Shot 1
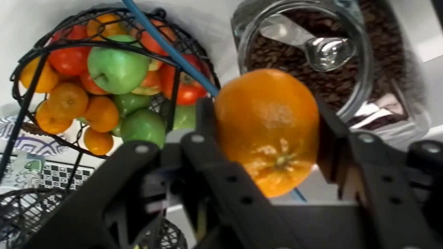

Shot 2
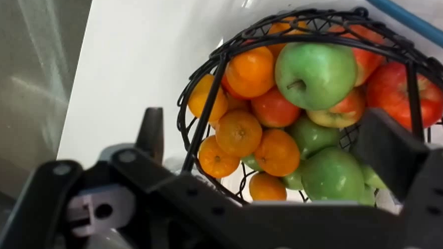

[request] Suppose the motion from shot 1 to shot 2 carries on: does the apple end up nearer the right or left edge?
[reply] right
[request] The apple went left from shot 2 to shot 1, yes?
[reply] yes
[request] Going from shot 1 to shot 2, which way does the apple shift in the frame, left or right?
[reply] right
